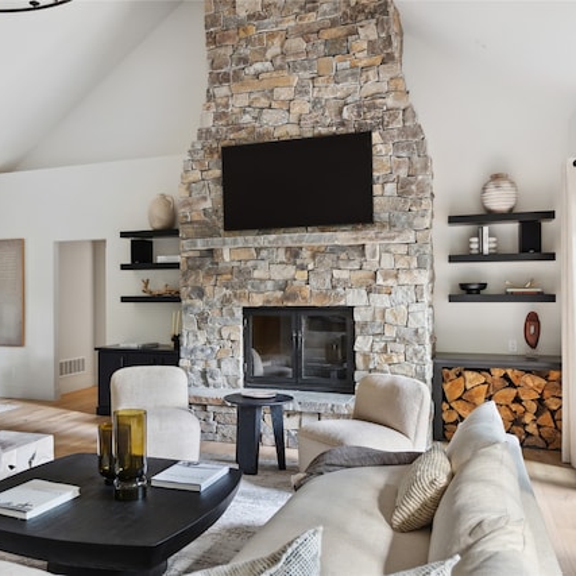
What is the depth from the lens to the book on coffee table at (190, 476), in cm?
272.3
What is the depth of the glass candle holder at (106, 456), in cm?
269.5
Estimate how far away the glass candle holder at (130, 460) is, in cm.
257.8
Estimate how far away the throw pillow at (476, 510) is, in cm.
157.9
